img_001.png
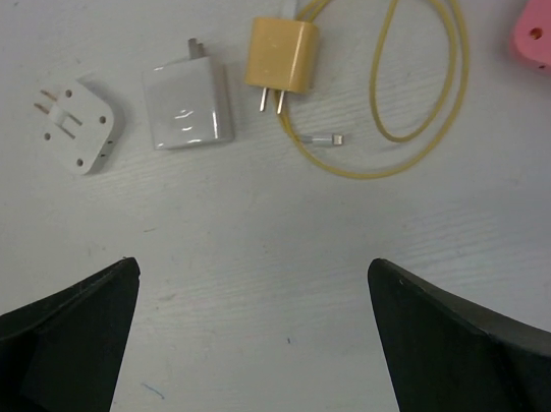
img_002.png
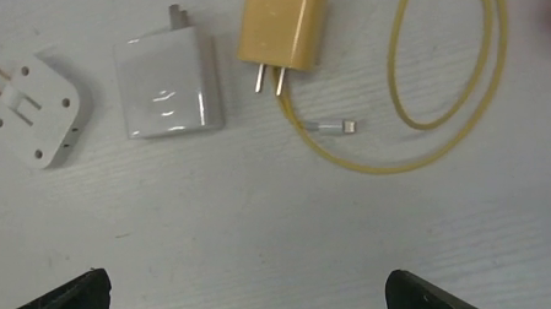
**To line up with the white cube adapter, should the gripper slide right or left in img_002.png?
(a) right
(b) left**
b

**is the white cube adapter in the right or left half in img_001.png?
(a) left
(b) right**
a

